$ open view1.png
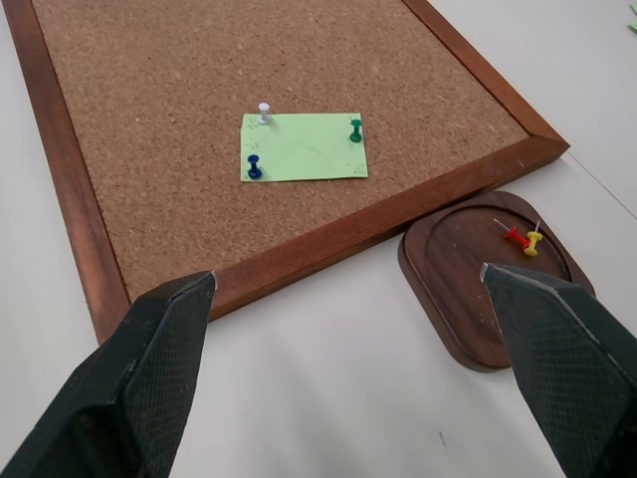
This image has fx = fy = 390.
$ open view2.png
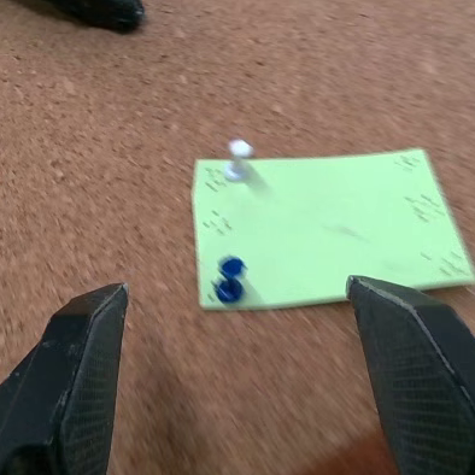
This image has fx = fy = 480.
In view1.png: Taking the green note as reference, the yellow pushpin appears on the right side in the photo.
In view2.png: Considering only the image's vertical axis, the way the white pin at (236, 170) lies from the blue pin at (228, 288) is up.
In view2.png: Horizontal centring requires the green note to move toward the left.
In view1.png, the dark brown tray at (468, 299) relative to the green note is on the right.
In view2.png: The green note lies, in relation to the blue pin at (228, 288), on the right side of it in the image.
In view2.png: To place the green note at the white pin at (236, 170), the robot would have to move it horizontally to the left in the image.
